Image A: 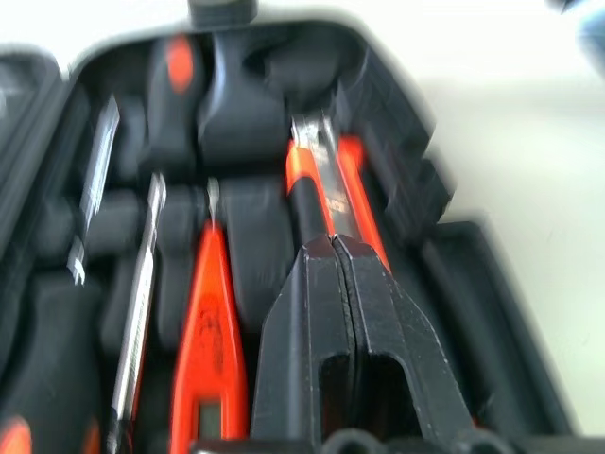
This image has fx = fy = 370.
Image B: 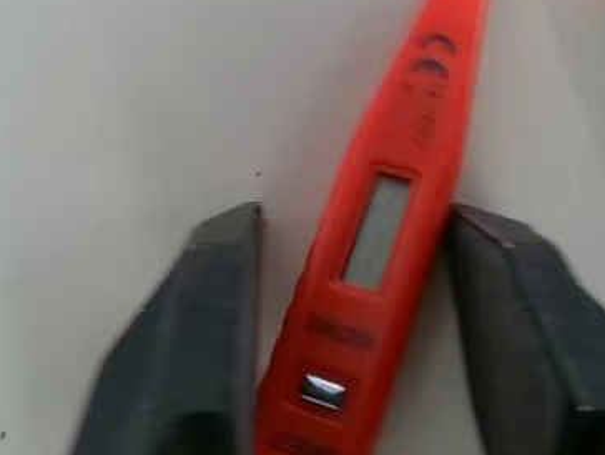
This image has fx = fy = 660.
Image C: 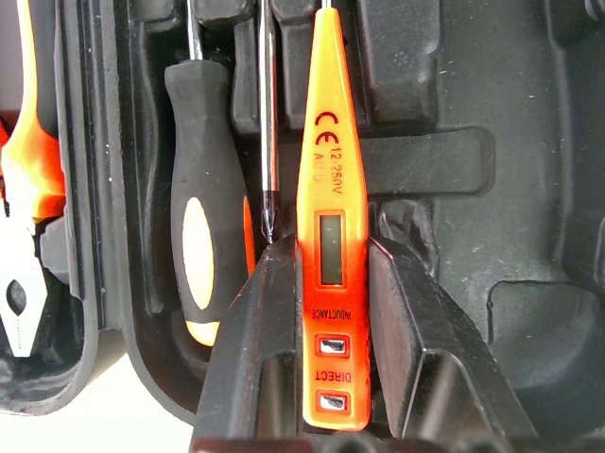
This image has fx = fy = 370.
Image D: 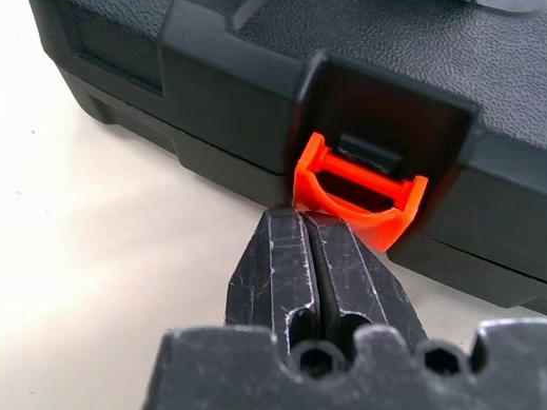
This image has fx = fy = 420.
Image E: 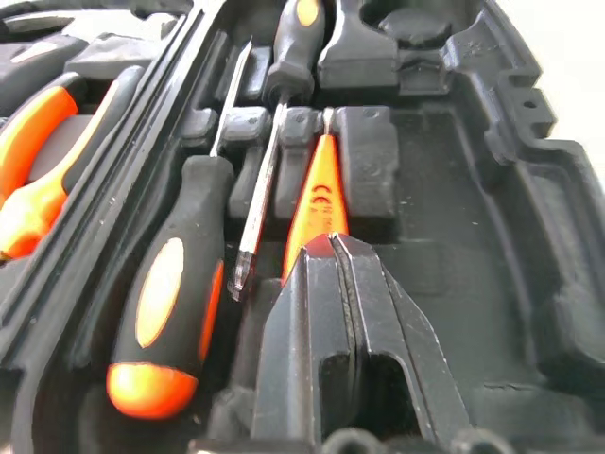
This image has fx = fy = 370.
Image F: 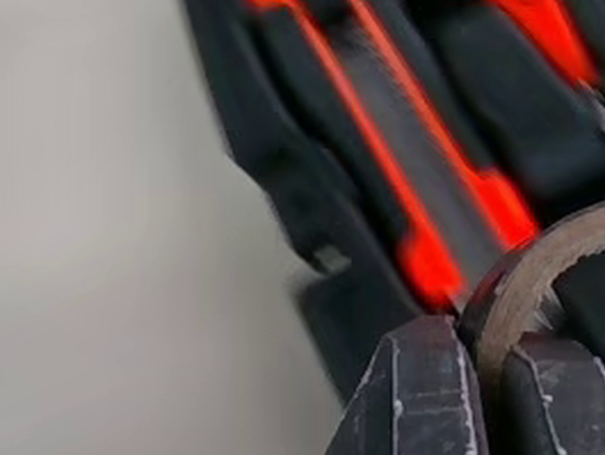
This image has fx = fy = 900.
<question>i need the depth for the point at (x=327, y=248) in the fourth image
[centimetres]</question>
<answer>7.3 cm</answer>
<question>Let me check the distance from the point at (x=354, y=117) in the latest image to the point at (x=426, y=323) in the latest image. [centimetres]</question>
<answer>12.4 cm</answer>
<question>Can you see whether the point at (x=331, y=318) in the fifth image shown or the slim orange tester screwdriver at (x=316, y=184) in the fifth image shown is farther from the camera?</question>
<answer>The slim orange tester screwdriver at (x=316, y=184) in the fifth image shown</answer>
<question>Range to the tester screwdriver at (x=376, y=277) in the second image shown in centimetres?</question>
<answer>9.3 cm</answer>
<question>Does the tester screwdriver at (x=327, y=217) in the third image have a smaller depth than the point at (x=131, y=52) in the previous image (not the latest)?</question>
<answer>Yes</answer>
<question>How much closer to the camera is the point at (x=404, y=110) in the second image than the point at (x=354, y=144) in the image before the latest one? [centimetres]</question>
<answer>2.7 cm</answer>
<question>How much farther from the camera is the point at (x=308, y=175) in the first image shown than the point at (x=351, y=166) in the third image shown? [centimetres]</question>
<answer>3.7 cm</answer>
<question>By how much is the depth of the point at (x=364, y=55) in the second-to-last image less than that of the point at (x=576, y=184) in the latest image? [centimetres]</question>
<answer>2.6 cm</answer>
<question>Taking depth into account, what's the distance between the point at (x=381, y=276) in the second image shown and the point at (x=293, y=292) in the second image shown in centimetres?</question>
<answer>1.3 cm</answer>
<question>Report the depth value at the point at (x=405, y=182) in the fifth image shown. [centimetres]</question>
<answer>13.5 cm</answer>
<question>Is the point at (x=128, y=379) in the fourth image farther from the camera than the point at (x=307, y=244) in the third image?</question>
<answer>Yes</answer>
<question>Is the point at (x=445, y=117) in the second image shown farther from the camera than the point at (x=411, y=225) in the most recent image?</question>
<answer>No</answer>
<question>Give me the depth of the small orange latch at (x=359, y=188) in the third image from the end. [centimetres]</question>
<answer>9.5 cm</answer>
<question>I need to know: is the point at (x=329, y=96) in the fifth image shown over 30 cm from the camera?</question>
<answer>No</answer>
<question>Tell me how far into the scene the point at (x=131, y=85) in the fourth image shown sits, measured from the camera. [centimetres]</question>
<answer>11.7 cm</answer>
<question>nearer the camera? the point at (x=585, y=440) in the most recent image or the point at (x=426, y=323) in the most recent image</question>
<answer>The point at (x=585, y=440) in the most recent image</answer>
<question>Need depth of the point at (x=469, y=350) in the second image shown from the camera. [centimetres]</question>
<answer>9.5 cm</answer>
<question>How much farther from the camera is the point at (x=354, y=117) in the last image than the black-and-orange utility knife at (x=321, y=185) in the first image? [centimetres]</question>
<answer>8.5 cm</answer>
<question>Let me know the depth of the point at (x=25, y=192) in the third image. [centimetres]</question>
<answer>11.4 cm</answer>
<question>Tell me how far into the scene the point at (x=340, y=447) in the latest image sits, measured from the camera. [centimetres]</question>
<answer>7.2 cm</answer>
